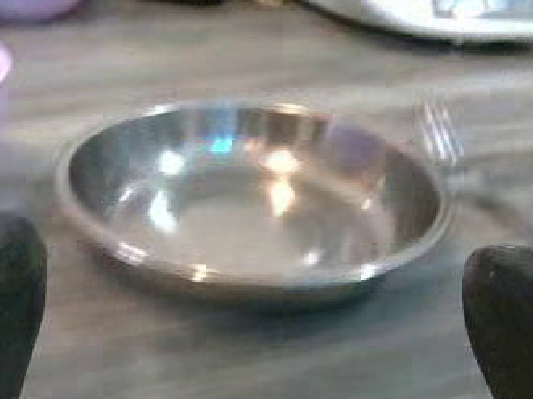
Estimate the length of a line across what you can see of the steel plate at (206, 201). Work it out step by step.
Physical size ≈ 14.2 cm
Edges: (57, 192), (447, 218)
Size in the image = √((447 − 57)² + (218 − 192)²) = 391 px
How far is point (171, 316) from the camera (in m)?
0.232
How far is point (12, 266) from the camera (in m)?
0.086
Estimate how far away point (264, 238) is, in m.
0.274
